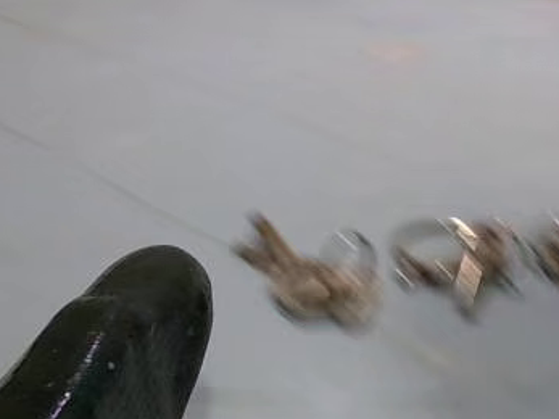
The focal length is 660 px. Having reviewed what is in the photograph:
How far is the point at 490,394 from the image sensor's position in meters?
0.172

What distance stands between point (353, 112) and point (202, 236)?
16.2 cm

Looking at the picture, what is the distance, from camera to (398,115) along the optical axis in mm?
370

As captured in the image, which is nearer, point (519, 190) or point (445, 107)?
point (519, 190)

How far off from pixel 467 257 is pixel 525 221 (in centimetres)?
4.7

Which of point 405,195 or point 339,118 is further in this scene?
point 339,118

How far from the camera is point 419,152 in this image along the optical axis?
32.3 cm

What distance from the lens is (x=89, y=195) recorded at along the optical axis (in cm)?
26.8

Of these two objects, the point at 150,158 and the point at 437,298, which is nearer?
the point at 437,298

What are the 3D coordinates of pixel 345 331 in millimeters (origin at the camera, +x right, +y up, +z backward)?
(20, -36, -195)

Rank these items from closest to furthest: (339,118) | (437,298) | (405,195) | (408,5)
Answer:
1. (437,298)
2. (405,195)
3. (339,118)
4. (408,5)

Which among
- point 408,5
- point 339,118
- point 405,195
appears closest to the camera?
point 405,195

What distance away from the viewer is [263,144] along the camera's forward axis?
0.324 meters

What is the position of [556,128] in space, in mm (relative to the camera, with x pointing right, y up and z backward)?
(159, 47, -362)

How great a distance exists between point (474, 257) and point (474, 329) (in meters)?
0.036

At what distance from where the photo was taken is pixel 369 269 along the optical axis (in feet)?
0.730

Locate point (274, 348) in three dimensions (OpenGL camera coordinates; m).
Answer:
(-0.001, -0.039, -0.188)

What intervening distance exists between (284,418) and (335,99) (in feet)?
0.851

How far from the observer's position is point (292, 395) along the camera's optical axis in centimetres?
17.1

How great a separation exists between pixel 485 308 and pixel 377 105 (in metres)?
0.201

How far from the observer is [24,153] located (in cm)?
30.4

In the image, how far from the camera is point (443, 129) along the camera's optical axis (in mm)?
354

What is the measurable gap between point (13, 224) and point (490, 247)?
0.170 m
